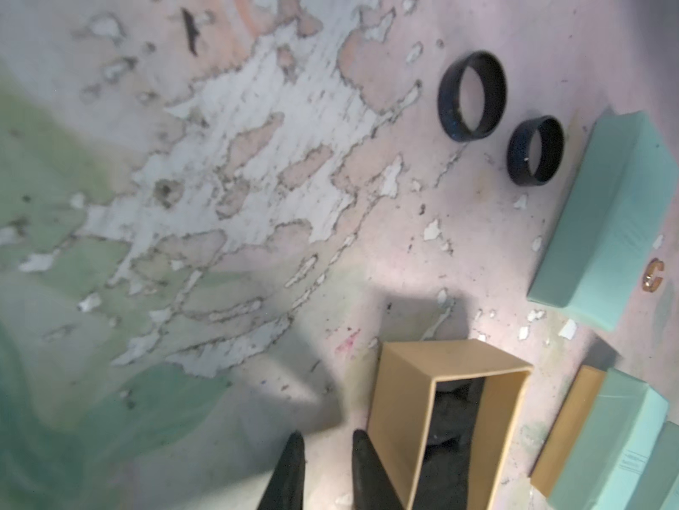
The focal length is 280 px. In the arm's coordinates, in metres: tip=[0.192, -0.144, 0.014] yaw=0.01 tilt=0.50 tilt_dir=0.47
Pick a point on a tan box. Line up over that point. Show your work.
Tan box: at (584, 390)
Spot straight below the gripper: (324, 429)
Error right in the picture ~ 0.160 m
Error up in the picture ~ -0.029 m, ignoring height (the point only appears above the landing spot because of the viewpoint)
Picture right, in the arm's axes = (cos(yaw), sin(yaw)) = (cos(0.01), sin(0.01)) = (1.000, 0.010)
Picture up, in the arm's axes = (-sin(yaw), cos(yaw)) = (-0.010, 1.000)
Move = error right * picture right + error up * picture up = 0.160 * (1.000, 0.010) + (-0.029) * (-0.010, 1.000) = (0.160, -0.027) m
New position = tip + move = (0.192, -0.144) + (0.160, -0.027) = (0.352, -0.171) m
Distance to move = sqrt(0.160**2 + (-0.027)**2) = 0.162 m
Already lined up (within 0.02 m)? 0.162 >= 0.02, so no
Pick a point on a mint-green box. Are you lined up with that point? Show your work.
Mint-green box: at (596, 259)
Spot straight below the gripper: (324, 429)
Error right in the picture ~ 0.110 m
Error up in the picture ~ 0.049 m
Picture right, in the arm's axes = (cos(yaw), sin(yaw)) = (cos(0.01), sin(0.01)) = (1.000, 0.010)
Picture up, in the arm's axes = (-sin(yaw), cos(yaw)) = (-0.010, 1.000)
Move = error right * picture right + error up * picture up = 0.110 * (1.000, 0.010) + 0.049 * (-0.010, 1.000) = (0.110, 0.050) m
New position = tip + move = (0.192, -0.144) + (0.110, 0.050) = (0.302, -0.094) m
Distance to move = sqrt(0.110**2 + 0.050**2) = 0.121 m
Lined up (within 0.02 m)? 0.121 >= 0.02, so no
